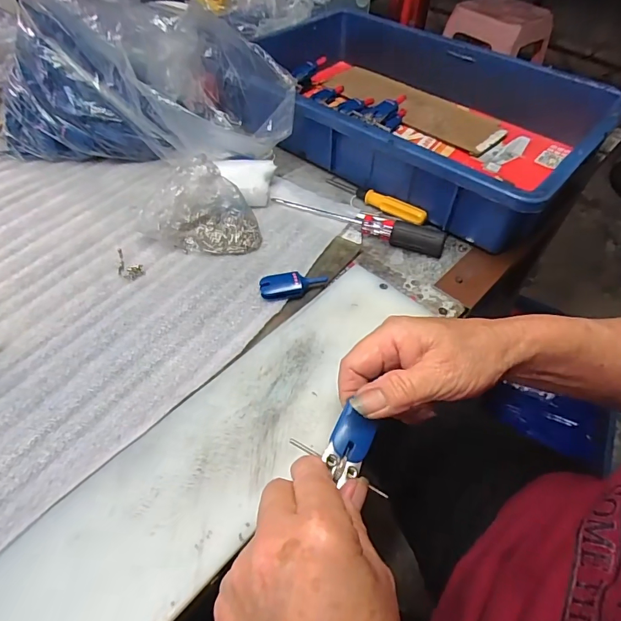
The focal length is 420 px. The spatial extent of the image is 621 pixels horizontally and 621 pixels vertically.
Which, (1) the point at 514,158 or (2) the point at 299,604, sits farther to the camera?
(1) the point at 514,158

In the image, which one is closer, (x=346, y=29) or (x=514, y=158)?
(x=514, y=158)

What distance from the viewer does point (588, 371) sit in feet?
0.854

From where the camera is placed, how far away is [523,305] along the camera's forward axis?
124.3 centimetres

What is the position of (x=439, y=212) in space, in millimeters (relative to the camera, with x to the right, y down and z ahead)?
(125, -95, 406)

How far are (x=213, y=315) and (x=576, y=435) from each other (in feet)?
1.200

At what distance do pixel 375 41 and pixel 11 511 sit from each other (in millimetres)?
690

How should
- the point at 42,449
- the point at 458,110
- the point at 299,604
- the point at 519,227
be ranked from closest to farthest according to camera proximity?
the point at 299,604 → the point at 42,449 → the point at 519,227 → the point at 458,110

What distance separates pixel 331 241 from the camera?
1.307ft

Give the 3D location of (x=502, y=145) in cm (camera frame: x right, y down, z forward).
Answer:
(24.1, -20.8, 52.5)

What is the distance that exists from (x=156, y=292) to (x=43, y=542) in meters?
0.191

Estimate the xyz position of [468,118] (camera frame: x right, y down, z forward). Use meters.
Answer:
(0.213, -0.260, 0.565)

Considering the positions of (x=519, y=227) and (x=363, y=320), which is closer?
(x=363, y=320)

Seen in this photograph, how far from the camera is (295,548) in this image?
0.516ft

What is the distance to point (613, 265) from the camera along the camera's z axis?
4.549ft

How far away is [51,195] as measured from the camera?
16.97 inches

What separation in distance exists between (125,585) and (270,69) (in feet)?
1.497

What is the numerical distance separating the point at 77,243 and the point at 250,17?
0.443 m

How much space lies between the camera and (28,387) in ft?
0.963

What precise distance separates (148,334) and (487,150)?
448mm

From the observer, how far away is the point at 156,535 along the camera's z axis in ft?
0.757

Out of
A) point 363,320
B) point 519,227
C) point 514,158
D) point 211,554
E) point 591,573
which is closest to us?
point 591,573

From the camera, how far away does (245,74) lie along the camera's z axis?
18.25 inches
